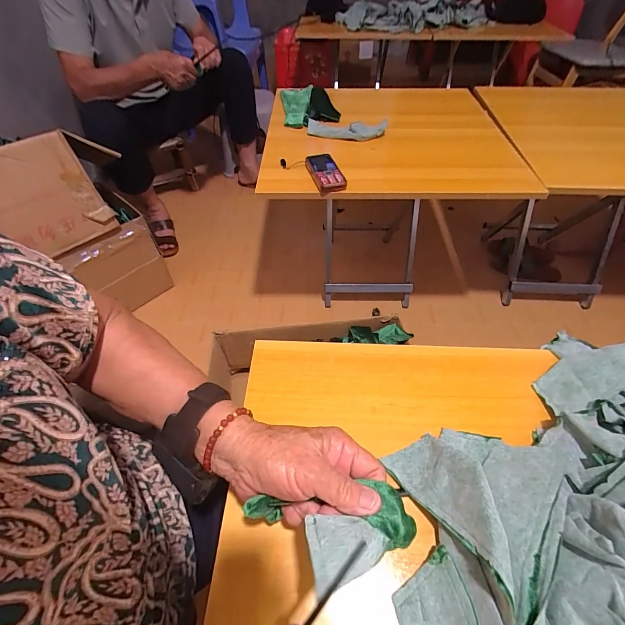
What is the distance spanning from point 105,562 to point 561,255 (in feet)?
5.175

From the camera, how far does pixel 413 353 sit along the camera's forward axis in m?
0.438

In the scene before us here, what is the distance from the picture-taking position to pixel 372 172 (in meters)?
0.740

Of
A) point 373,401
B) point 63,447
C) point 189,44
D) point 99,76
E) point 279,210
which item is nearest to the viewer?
point 63,447

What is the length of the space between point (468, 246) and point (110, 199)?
1359 millimetres

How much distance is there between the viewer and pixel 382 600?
0.932 feet

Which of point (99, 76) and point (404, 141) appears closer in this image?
point (404, 141)

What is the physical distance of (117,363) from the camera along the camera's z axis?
30.0 centimetres

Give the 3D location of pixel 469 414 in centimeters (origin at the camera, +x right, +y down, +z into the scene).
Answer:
(17.8, 11.6, 38.4)

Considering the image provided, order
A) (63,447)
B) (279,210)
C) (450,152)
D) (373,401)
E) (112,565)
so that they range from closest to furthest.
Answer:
(63,447) < (112,565) < (373,401) < (450,152) < (279,210)

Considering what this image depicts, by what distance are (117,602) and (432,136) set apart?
99.7 cm

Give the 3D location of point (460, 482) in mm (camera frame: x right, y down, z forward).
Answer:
(133, 153, 304)

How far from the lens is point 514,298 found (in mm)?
1173

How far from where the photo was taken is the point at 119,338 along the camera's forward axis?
30.8cm

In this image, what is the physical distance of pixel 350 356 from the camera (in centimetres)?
43.1

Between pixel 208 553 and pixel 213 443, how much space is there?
201mm

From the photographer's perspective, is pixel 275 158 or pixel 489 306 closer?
pixel 275 158

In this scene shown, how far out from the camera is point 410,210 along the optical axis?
121.4 centimetres

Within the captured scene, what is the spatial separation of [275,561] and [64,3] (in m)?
1.349

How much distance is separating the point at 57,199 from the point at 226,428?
0.926m

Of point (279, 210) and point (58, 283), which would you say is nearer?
point (58, 283)

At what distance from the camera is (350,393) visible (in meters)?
0.401

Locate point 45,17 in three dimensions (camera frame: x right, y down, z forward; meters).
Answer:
(-0.707, -0.783, 0.896)
